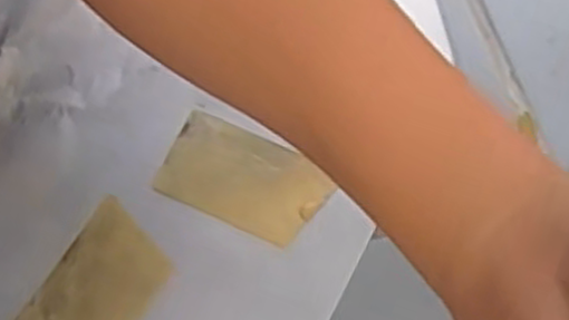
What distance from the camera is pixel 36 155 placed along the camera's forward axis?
62.4 centimetres

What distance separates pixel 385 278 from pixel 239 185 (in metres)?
0.127

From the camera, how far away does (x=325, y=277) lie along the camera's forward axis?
60.1 centimetres

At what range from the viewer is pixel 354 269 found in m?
0.603

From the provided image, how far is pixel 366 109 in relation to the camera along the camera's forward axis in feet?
0.973

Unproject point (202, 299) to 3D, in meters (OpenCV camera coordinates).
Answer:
(-0.058, 0.099, 0.594)

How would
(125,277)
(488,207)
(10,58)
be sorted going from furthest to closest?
1. (10,58)
2. (125,277)
3. (488,207)

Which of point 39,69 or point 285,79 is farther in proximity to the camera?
point 39,69

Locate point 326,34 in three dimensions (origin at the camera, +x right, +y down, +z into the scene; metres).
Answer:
(0.015, -0.045, 0.302)

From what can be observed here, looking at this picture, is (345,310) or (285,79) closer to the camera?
(285,79)

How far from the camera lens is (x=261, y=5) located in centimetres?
30.4

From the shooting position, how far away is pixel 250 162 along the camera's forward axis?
641 mm

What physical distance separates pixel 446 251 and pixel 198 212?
35.7 centimetres

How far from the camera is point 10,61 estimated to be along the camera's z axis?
0.660 m

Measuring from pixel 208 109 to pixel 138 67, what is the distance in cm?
6.8

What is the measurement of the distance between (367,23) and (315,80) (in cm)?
2.7

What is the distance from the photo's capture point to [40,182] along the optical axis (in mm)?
617

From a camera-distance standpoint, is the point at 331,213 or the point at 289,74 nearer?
the point at 289,74

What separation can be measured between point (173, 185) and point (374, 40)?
0.350 meters

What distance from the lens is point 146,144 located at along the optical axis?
25.02 inches

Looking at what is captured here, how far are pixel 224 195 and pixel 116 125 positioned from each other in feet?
0.328

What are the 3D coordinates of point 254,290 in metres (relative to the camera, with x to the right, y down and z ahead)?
(-0.021, 0.093, 0.597)

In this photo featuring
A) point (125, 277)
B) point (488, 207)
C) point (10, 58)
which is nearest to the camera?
point (488, 207)
